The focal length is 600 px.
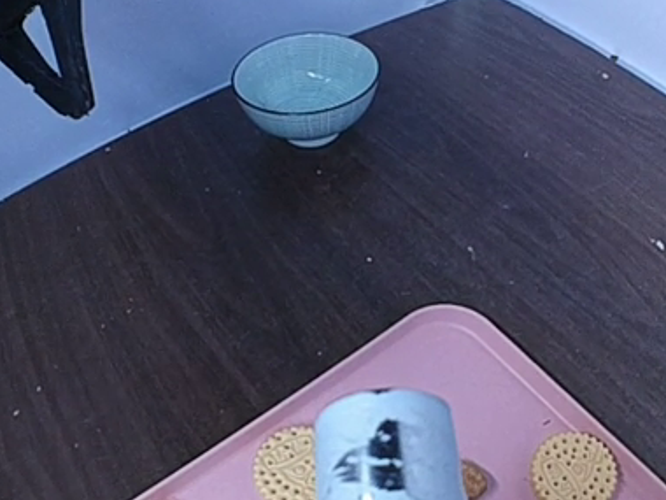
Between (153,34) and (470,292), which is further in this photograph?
(153,34)

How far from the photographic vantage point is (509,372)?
1.076 feet

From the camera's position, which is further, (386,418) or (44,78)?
(44,78)

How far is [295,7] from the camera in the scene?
1.901 feet

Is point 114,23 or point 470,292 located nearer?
point 470,292

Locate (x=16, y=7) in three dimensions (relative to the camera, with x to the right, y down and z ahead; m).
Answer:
(-0.146, -0.108, 0.230)

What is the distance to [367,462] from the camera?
2.88 inches

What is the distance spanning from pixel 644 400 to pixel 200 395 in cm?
26.2

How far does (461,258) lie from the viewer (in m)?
0.39

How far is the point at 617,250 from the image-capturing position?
1.258 feet

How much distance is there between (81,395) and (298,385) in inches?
5.38

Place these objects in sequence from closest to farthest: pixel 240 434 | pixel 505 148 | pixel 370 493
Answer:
1. pixel 370 493
2. pixel 240 434
3. pixel 505 148

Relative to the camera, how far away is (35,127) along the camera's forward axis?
0.49 metres

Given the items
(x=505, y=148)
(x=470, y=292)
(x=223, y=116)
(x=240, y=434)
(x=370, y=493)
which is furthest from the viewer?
(x=223, y=116)

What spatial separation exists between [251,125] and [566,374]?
31.8 centimetres

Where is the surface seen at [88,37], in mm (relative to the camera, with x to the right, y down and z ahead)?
(-219, -185, 475)

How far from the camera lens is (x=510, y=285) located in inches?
14.63

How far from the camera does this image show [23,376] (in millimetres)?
350

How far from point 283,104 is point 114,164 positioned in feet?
0.49

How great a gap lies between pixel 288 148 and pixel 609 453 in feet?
1.06

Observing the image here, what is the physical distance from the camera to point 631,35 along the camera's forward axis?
0.53 meters

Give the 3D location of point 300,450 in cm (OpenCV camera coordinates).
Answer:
(-1.8, 10.4, 29.9)

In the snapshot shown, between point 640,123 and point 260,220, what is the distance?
13.35 inches
